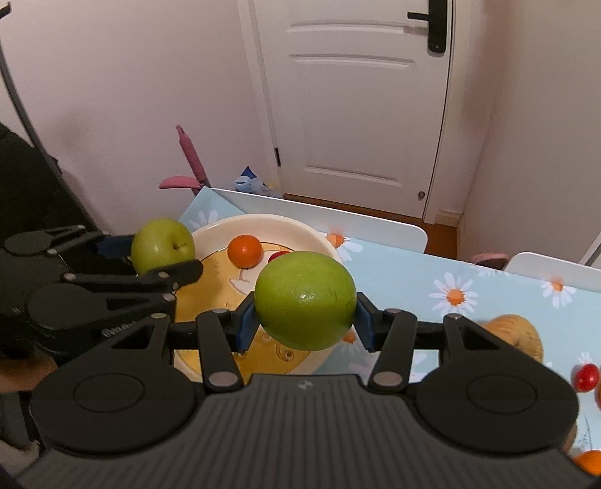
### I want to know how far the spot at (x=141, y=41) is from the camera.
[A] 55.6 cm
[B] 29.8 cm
A

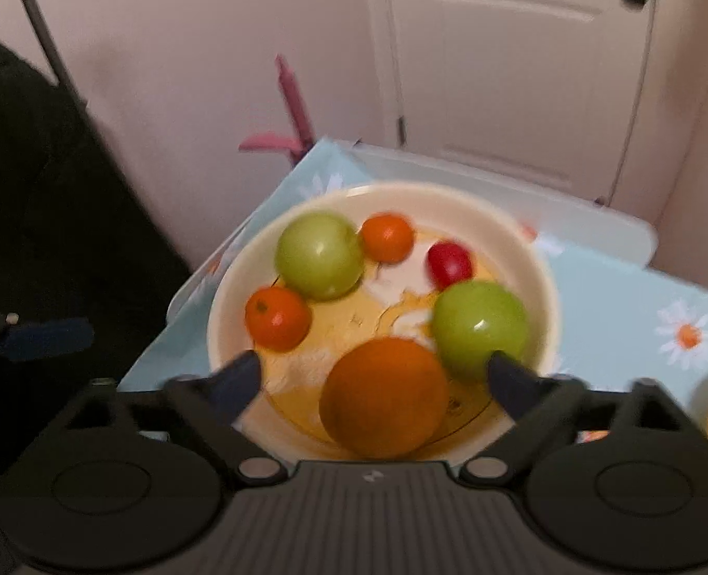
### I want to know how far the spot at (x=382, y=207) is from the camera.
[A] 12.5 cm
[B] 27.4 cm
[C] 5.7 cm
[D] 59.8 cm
B

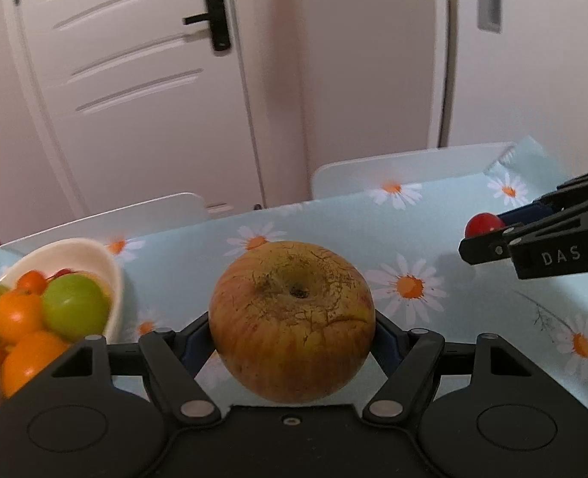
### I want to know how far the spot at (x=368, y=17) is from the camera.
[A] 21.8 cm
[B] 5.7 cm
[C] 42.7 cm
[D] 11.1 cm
C

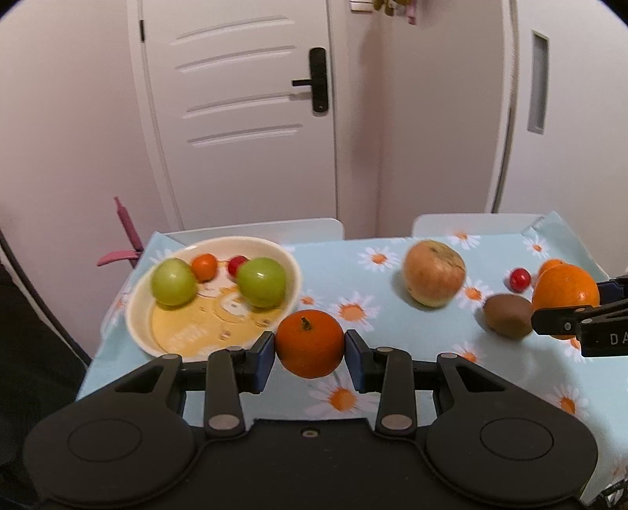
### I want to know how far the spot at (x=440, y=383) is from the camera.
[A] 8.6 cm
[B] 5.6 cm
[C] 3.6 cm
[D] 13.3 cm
A

